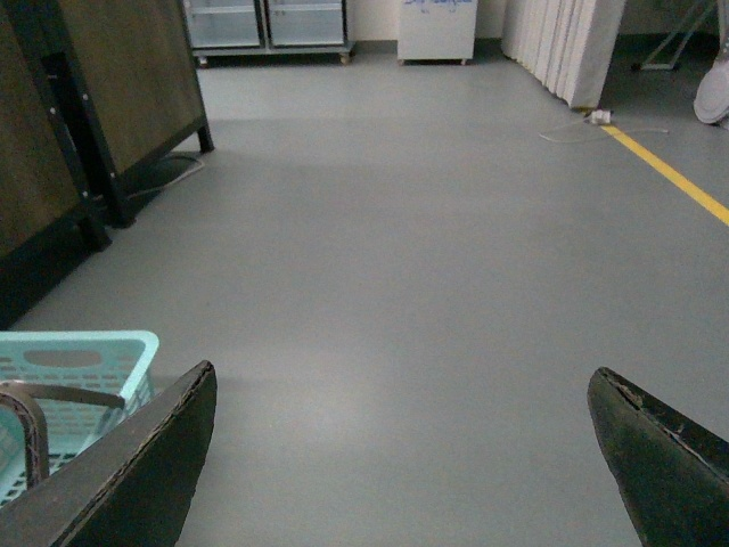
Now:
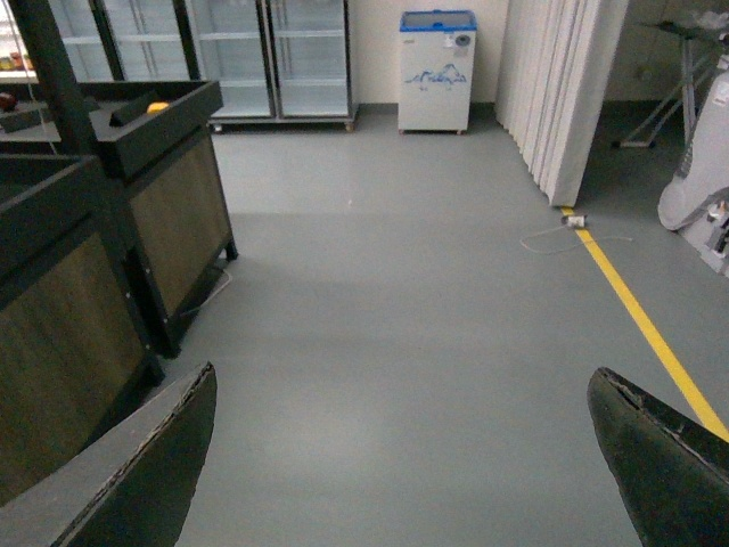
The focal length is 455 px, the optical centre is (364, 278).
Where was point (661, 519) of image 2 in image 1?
on the gripper
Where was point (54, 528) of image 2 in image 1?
on the gripper
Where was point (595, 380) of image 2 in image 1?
on the gripper
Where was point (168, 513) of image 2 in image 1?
on the gripper
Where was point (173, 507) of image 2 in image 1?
on the gripper
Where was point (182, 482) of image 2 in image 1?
on the gripper
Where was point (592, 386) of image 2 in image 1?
on the gripper
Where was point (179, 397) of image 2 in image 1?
on the gripper
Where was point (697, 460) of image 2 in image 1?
on the gripper
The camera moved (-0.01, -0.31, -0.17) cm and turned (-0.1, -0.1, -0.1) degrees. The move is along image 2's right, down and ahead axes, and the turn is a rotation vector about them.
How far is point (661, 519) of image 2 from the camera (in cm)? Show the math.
Same point in image 1: it moves with the camera, so can't triangulate
Estimated depth ≈ 7.9 cm
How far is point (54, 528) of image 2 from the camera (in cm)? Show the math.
Same point in image 1: it moves with the camera, so can't triangulate
Estimated depth ≈ 5.8 cm
